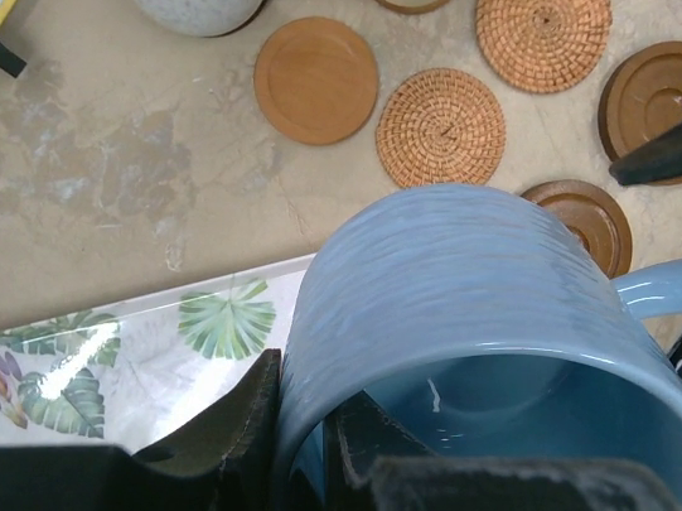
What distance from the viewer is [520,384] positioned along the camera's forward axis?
6.63 inches

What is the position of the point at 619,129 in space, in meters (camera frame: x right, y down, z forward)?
(0.216, -0.098, 0.386)

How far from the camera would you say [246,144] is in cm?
36.2

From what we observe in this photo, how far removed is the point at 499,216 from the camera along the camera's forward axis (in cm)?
12.3

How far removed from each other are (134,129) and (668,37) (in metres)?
0.419

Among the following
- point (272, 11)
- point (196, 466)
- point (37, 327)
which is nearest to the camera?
point (196, 466)

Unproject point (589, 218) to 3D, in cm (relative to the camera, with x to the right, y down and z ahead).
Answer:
(19.4, -2.8, 38.6)

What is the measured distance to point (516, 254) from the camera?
10.6cm

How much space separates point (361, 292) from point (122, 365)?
303 millimetres

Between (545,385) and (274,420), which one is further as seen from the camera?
(545,385)

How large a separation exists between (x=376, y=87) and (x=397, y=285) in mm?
294

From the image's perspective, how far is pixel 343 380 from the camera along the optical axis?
87 millimetres

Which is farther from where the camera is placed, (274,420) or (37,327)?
(37,327)

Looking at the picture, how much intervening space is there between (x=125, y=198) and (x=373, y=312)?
0.308m

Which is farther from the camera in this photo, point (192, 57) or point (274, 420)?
point (192, 57)

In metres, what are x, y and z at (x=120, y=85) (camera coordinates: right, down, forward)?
(-0.158, -0.121, 0.350)

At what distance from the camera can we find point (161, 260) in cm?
35.8

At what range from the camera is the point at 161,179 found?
356 mm

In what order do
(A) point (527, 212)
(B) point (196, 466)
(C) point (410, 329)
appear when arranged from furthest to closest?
(A) point (527, 212), (C) point (410, 329), (B) point (196, 466)

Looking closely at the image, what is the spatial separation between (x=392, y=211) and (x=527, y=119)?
29.7 cm

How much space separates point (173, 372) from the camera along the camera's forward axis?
35.6 centimetres

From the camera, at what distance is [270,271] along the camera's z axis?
1.176 feet

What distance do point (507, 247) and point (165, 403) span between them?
318 millimetres
